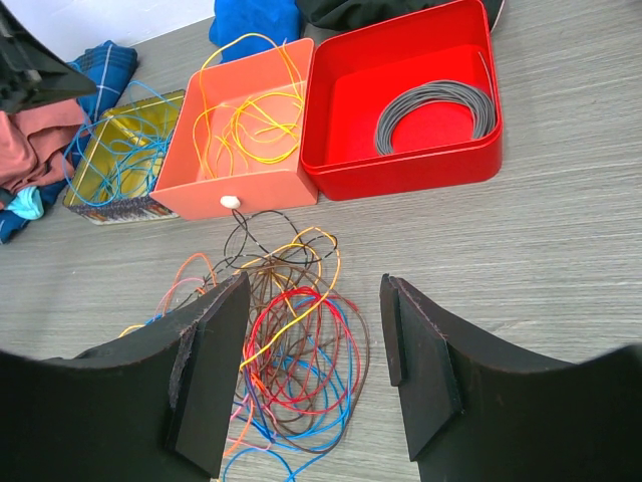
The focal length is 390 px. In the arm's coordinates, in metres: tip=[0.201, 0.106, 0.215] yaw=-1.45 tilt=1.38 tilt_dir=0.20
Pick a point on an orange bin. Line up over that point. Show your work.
Orange bin: pixel (188, 188)
Going straight down, the gripper lands at: (420, 373)
Gap right in the picture ≈ -0.212 m
Gap up in the picture ≈ 0.193 m
Picture right, in the arm's axes = (cos(yaw), sin(yaw)) = (cos(-1.45), sin(-1.45)) = (0.121, -0.993)
Picture up, in the arm's axes = (-sin(yaw), cos(yaw)) = (0.993, 0.121)
Move = gap right × picture right + gap up × picture up = -0.212 × (0.121, -0.993) + 0.193 × (0.993, 0.121) = (0.166, 0.234) m
Goal = tip + move = (0.201, 0.106) + (0.166, 0.234) = (0.367, 0.340) m
Distance to move = √(0.166² + 0.234²) = 0.287 m
Lined up to begin with (within 0.02 m)? 0.287 ≥ 0.02, so no
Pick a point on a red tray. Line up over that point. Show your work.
Red tray: pixel (366, 65)
Going straight down, the gripper lands at: (420, 373)
Gap right in the picture ≈ -0.021 m
Gap up in the picture ≈ 0.358 m
Picture right, in the arm's axes = (cos(yaw), sin(yaw)) = (cos(-1.45), sin(-1.45)) = (0.121, -0.993)
Picture up, in the arm's axes = (-sin(yaw), cos(yaw)) = (0.993, 0.121)
Move = gap right × picture right + gap up × picture up = -0.021 × (0.121, -0.993) + 0.358 × (0.993, 0.121) = (0.353, 0.064) m
Goal = tip + move = (0.201, 0.106) + (0.353, 0.064) = (0.554, 0.170) m
Distance to move = √(0.353² + 0.064²) = 0.359 m
Lined up to begin with (within 0.02 m)? 0.359 ≥ 0.02, so no
